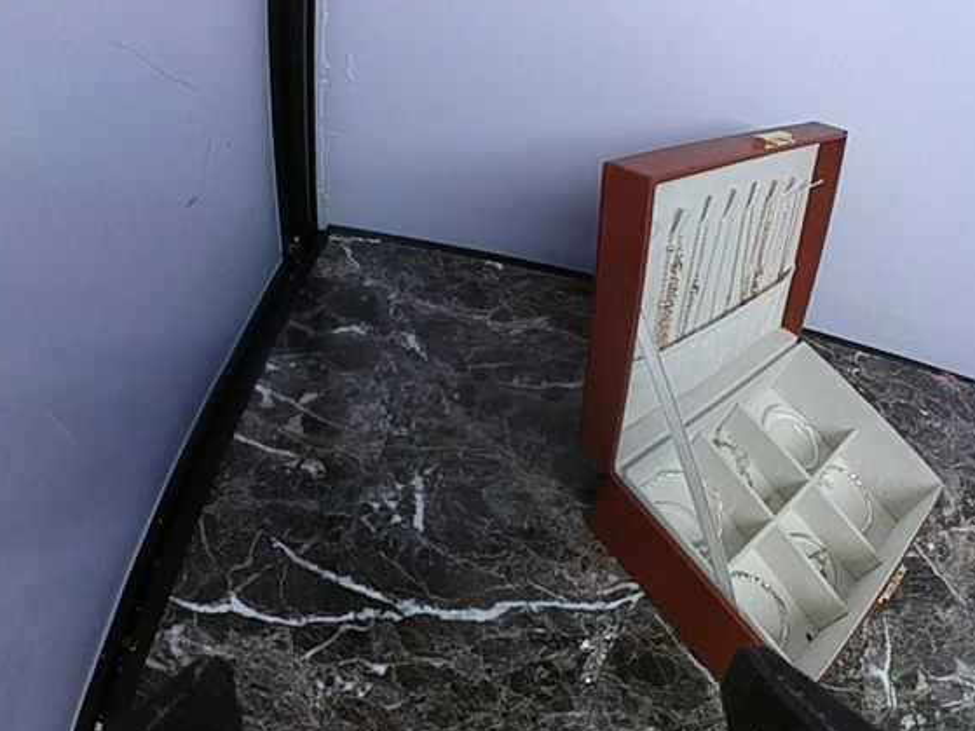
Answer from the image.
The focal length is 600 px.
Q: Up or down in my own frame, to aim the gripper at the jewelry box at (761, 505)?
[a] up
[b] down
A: [b]
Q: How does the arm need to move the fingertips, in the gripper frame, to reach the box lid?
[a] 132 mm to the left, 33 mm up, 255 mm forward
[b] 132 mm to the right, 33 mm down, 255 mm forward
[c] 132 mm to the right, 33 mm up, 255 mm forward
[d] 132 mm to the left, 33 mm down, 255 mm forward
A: [c]
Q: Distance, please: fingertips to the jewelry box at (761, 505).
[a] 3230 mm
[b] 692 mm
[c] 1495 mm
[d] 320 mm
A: [d]
